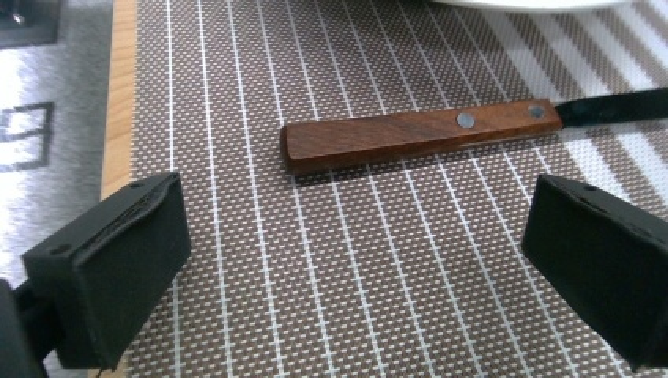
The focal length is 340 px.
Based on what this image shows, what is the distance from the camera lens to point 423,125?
11.6 centimetres

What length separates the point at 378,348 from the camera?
0.092m

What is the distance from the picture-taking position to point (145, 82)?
0.127 m

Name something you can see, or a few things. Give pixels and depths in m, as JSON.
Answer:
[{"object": "wooden handle", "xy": [421, 133], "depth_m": 0.114}]

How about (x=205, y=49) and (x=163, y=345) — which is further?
(x=205, y=49)

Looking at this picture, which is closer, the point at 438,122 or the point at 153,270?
the point at 153,270

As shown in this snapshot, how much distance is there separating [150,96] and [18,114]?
0.864 meters

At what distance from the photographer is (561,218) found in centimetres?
7.6

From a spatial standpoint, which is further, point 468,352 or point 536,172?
point 536,172

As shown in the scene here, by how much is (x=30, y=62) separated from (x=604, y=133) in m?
1.078

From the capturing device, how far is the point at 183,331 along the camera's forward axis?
0.091m

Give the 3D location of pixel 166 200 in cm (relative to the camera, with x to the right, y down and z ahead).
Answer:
(-3.8, 0.3, 7.7)

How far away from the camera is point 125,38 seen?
13.6 cm

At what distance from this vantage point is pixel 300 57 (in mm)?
138

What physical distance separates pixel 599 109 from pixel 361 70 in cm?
9.2

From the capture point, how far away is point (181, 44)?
137 millimetres

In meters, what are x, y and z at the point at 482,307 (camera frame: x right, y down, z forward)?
(0.043, 0.034, 0.098)
